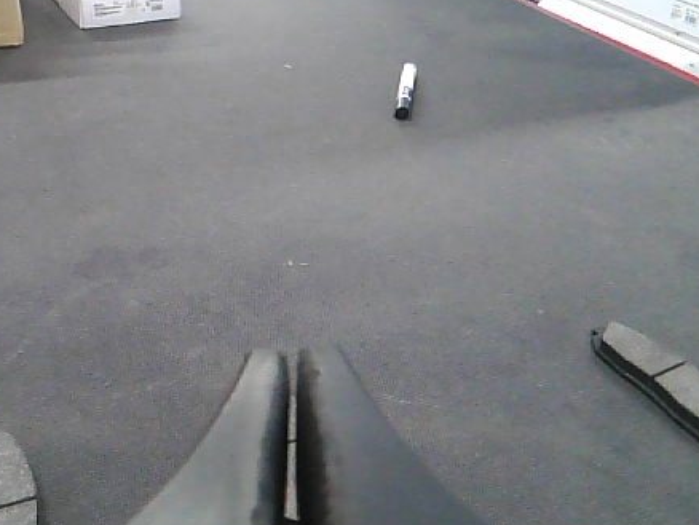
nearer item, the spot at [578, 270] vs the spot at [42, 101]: The spot at [578, 270].
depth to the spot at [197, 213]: 25.1 in.
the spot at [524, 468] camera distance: 17.7 in.
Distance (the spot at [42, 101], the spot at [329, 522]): 31.8 in.
